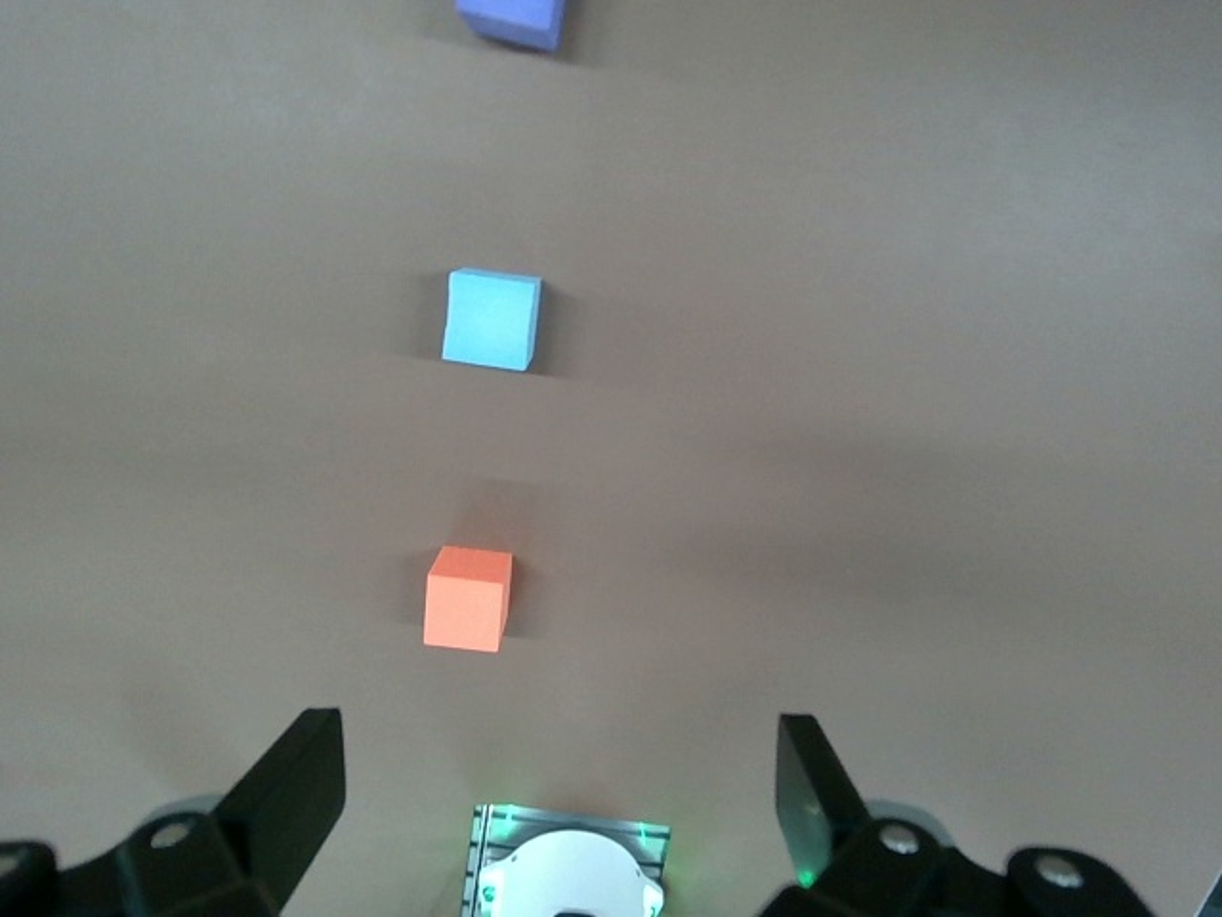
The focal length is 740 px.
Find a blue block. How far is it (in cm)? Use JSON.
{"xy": [493, 318], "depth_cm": 52.2}
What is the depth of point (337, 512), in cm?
62.8
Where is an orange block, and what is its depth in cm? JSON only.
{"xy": [468, 598], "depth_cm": 59.2}
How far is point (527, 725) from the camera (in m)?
0.698
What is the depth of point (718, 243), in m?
0.561
